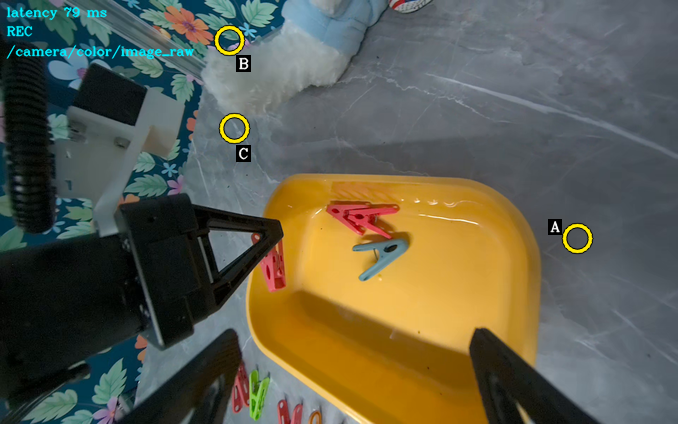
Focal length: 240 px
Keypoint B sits 19.9 inches from the camera.
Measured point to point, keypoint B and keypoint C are 7.8 inches apart.
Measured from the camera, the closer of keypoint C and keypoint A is keypoint A.
